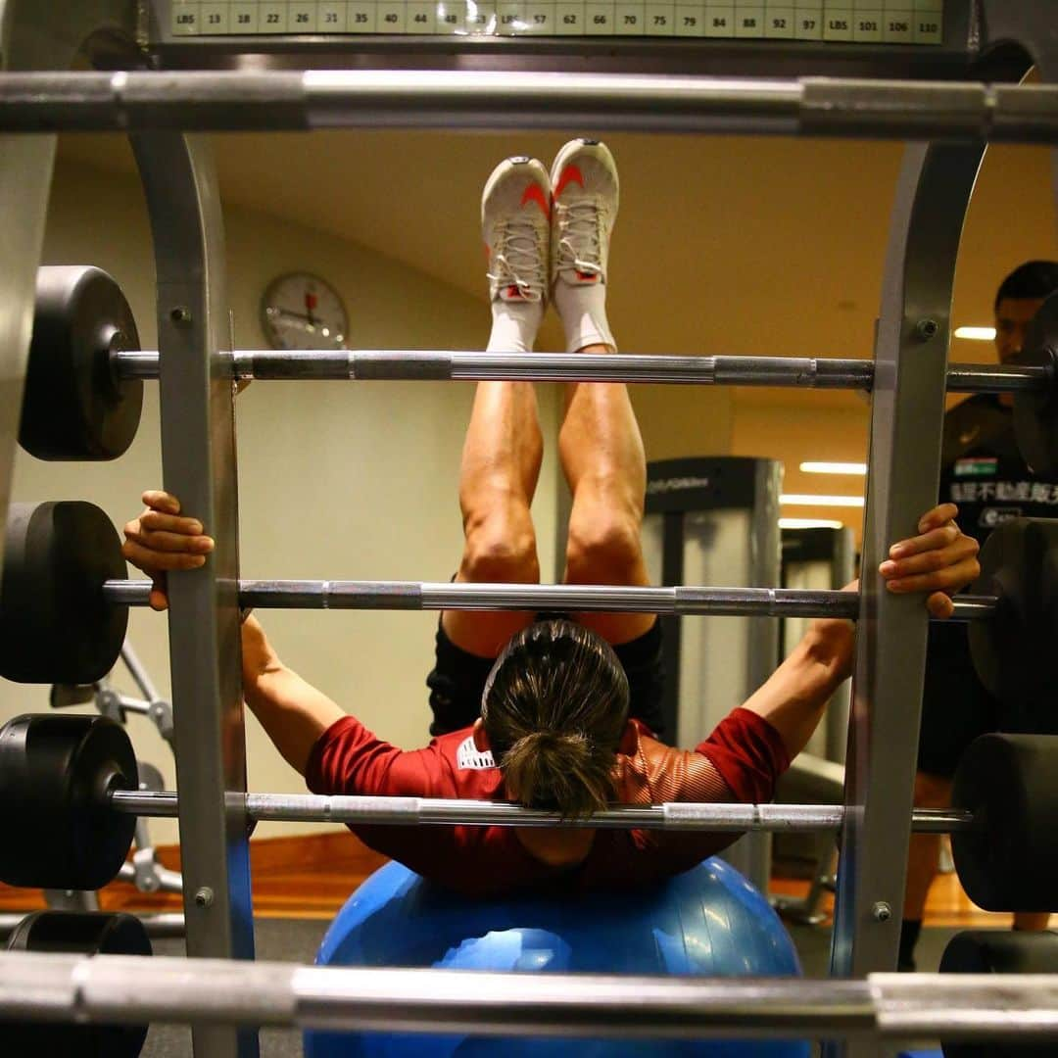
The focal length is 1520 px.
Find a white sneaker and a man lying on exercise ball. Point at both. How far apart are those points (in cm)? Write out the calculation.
White sneaker: pixel (582, 212), depth ≈ 221.3 cm
Man lying on exercise ball: pixel (551, 666), depth ≈ 176.4 cm
Gap in the image plane ≈ 62.5 cm
Depth gap = 221.3 − 176.4 = 44.9 cm
Total distance = √(gap in the image plane² + depth gap²) = √(62.5² + 44.9²) = 77.0 cm
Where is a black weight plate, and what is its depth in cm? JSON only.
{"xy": [78, 368], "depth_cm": 162.4}
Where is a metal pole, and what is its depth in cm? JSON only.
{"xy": [547, 599], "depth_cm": 173.2}
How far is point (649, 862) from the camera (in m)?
1.812
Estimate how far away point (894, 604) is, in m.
1.669
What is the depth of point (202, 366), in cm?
166.8
